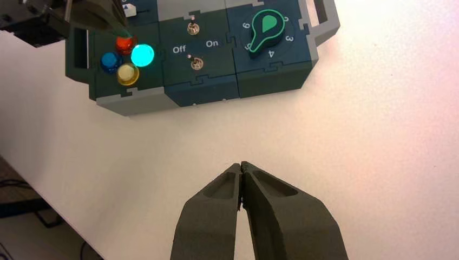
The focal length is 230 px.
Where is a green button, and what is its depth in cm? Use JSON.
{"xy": [268, 23], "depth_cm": 28.9}
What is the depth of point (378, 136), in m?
0.353
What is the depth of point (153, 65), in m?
0.319
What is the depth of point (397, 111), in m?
0.357
